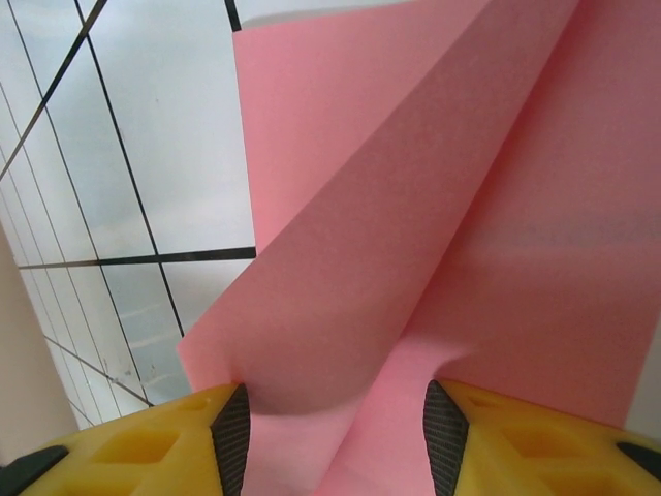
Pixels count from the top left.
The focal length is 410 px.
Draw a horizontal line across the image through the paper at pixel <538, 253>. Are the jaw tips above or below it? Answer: below
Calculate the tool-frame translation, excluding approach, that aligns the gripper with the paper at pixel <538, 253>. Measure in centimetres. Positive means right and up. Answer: [3.3, 4.2]
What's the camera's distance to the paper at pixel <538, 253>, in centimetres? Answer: 6.8
